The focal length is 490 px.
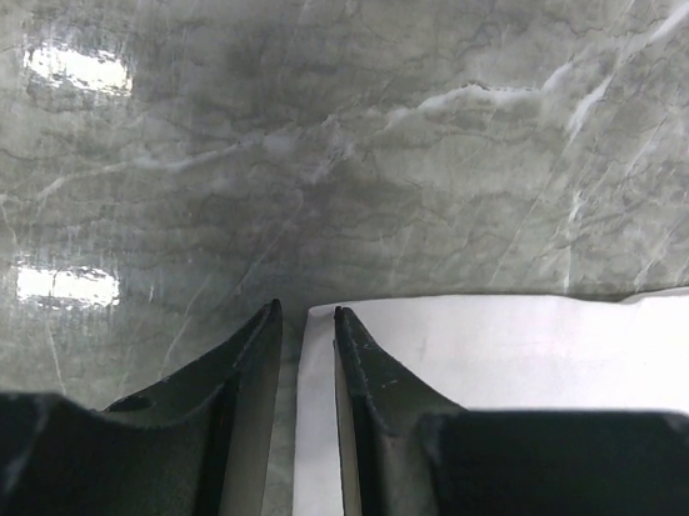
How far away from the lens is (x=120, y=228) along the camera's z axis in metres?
0.131

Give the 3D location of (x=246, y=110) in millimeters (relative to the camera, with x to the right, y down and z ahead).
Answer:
(-26, -40, 131)

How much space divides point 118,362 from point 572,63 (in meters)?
0.166

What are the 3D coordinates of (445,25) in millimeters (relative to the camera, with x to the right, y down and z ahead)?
(29, -66, 139)

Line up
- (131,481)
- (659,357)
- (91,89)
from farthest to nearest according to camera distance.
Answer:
1. (659,357)
2. (91,89)
3. (131,481)

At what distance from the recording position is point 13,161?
11.8 cm

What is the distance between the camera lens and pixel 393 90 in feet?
0.460

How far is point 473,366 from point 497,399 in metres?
0.019

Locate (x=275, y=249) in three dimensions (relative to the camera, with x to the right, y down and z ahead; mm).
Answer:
(-21, -3, 146)

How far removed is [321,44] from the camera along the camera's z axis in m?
0.131

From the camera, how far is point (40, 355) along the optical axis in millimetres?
136

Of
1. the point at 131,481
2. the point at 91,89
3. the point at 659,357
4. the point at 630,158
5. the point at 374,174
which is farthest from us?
the point at 659,357

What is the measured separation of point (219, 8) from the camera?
12.1 centimetres

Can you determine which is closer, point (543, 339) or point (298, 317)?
point (298, 317)

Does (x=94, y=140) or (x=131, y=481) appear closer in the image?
(x=131, y=481)

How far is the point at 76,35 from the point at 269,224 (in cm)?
6.7

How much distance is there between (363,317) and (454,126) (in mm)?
66

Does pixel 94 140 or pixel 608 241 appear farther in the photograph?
pixel 608 241

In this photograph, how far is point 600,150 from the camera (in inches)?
6.57

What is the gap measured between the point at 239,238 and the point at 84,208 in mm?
42

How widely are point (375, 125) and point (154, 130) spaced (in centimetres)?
6.1

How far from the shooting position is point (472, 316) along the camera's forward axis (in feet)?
0.561

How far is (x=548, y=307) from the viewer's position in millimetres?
179
